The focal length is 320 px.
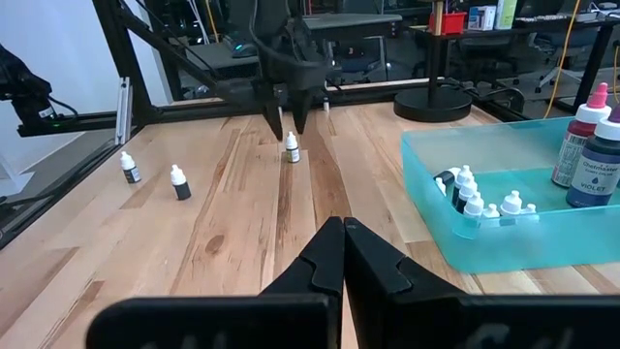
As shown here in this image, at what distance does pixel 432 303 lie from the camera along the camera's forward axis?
0.043m

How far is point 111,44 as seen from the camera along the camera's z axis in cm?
64.1

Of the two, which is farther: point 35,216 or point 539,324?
point 35,216

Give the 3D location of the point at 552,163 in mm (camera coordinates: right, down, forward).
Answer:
(320, -17, 420)

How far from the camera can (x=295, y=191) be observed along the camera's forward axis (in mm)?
421

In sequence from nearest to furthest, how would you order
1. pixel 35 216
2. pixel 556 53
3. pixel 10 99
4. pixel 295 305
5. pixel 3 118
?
1. pixel 295 305
2. pixel 35 216
3. pixel 10 99
4. pixel 3 118
5. pixel 556 53

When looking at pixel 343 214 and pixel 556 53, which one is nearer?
pixel 343 214

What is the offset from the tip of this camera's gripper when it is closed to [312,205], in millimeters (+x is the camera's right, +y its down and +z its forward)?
(-13, 18, 281)

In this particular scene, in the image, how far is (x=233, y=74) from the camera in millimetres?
1063

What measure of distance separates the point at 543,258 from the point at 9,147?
280.8 centimetres

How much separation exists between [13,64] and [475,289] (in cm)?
89.7

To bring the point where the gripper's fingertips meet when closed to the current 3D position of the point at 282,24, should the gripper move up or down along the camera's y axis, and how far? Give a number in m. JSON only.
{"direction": "up", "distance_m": 0.198}

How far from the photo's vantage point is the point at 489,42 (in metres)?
3.173

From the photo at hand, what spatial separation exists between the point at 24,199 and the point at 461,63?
143.89 inches

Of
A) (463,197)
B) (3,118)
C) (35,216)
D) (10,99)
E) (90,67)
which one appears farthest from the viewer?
(90,67)

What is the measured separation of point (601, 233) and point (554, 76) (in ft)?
12.546

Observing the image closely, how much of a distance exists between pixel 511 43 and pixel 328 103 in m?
3.356

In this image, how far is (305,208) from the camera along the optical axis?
385mm

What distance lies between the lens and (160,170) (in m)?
0.514

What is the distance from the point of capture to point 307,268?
68 millimetres

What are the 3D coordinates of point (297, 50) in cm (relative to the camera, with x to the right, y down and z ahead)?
(-2.0, -15.1, 38.3)

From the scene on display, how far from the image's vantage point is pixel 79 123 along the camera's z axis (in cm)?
72.5

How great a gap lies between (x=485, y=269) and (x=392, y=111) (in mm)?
458

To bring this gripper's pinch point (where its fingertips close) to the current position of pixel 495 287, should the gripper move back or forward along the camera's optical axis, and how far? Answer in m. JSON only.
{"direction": "forward", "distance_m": 0.149}

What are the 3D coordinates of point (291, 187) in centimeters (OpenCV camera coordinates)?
(-3.2, 1.6, 43.2)

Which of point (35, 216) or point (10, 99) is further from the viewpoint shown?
point (10, 99)

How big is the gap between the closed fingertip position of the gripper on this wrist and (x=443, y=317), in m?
0.070
